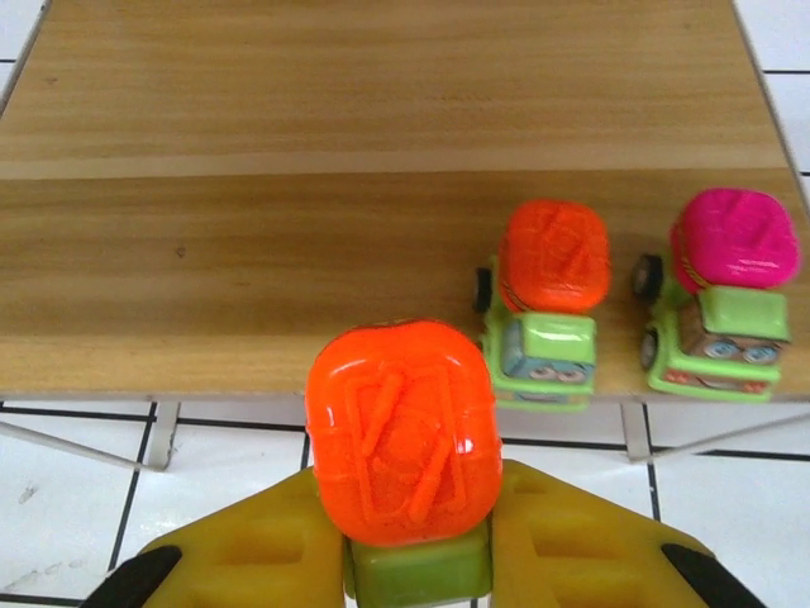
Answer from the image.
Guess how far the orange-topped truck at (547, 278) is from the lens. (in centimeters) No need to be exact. Depth: 12 cm.
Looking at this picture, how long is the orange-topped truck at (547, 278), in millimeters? I'd say 54 mm.
